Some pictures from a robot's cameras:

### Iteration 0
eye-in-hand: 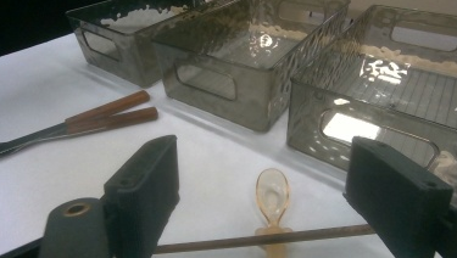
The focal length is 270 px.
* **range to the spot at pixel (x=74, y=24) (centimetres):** 39
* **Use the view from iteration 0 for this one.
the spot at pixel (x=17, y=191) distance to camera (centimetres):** 24

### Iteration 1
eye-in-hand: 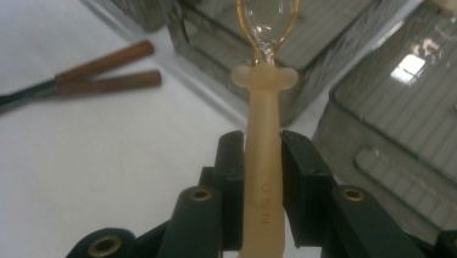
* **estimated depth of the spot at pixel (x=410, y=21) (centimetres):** 20
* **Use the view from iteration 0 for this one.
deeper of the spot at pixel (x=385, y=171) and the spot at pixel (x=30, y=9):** spot at pixel (x=30, y=9)
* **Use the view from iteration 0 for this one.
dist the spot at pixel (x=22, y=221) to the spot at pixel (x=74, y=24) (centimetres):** 29
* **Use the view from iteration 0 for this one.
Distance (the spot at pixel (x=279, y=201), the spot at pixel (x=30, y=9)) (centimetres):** 123
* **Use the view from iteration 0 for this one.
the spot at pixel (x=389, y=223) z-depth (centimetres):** 8
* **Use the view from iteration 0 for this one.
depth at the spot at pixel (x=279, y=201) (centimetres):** 22
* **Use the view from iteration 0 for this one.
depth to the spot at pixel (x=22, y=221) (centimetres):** 22
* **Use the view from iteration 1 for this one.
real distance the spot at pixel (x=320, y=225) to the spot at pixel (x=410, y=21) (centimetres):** 21
